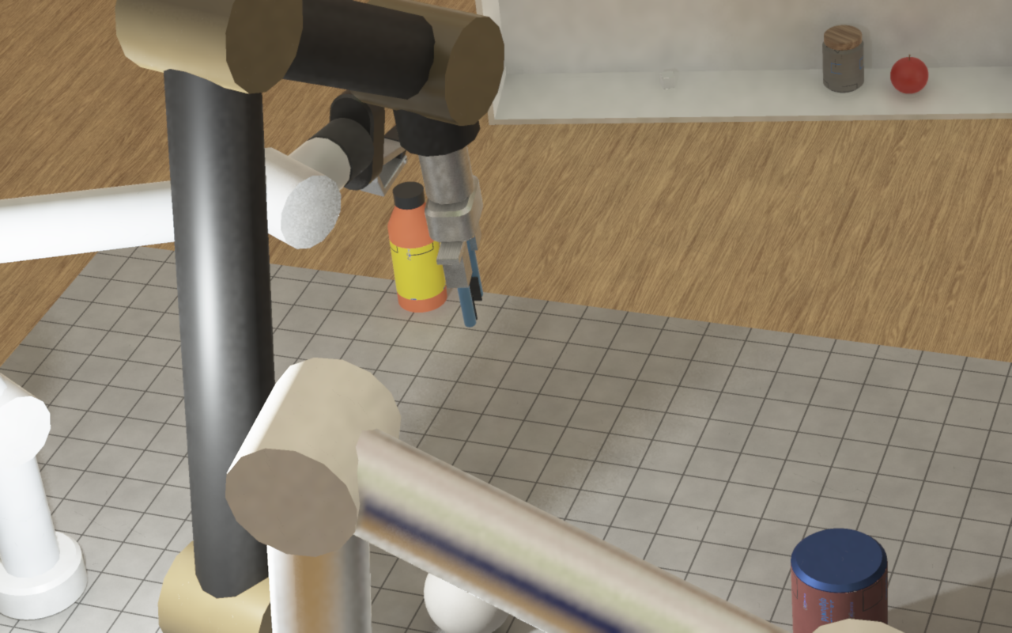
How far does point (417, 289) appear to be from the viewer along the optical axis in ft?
7.845

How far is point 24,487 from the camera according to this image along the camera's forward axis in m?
2.031

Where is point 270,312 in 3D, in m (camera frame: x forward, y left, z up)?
(1.795, 0.171, 0.003)

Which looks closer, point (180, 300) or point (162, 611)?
point (180, 300)

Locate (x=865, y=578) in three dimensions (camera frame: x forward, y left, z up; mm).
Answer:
(1872, -273, -199)

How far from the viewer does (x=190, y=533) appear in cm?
216.3

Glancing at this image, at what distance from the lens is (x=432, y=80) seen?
190.4 cm

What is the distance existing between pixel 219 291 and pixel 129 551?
1.555ft

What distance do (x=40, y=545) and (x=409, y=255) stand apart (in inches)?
19.38

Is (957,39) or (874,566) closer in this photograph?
(874,566)

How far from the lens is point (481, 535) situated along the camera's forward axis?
1559mm

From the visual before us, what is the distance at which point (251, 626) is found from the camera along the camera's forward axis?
1.854 metres

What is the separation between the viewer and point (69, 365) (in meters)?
2.389

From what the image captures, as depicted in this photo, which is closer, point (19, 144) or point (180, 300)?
point (180, 300)

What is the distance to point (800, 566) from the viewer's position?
1.890 meters

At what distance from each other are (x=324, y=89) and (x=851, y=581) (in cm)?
252.7

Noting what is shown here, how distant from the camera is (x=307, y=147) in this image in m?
2.042

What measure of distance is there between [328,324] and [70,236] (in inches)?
20.74

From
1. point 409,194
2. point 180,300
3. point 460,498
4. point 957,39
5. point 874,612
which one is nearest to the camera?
point 460,498

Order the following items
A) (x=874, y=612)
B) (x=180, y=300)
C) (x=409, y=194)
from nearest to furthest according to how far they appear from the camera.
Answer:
(x=180, y=300) → (x=874, y=612) → (x=409, y=194)

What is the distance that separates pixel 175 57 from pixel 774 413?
771 millimetres

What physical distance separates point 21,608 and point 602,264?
1785 mm

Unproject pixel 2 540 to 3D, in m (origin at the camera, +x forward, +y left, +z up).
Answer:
(2.061, 0.421, -0.187)
